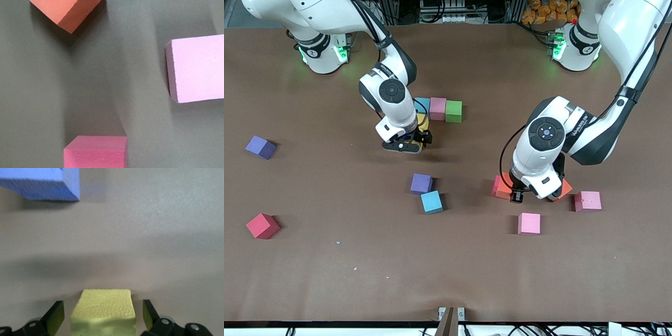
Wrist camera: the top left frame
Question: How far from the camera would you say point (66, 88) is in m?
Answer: 0.307 meters.

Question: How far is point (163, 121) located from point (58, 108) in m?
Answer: 0.124 meters.

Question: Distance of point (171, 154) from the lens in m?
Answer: 0.298 meters.

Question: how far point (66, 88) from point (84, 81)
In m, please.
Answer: 0.022 meters.

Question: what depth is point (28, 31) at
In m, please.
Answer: 0.309 meters.

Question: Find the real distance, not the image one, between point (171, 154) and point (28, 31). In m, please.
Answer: 0.219 meters.

